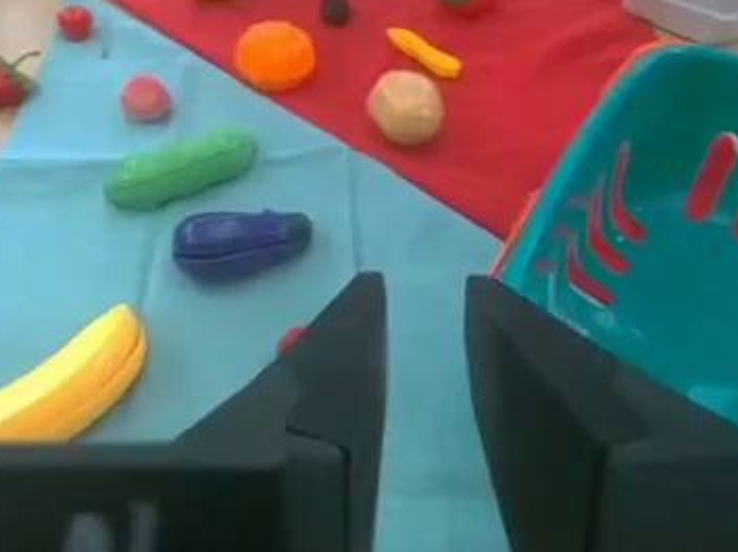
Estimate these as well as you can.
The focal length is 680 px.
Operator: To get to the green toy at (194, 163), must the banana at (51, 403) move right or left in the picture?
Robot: right
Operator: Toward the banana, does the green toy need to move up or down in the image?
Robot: down
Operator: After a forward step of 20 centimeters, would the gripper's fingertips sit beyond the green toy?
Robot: no
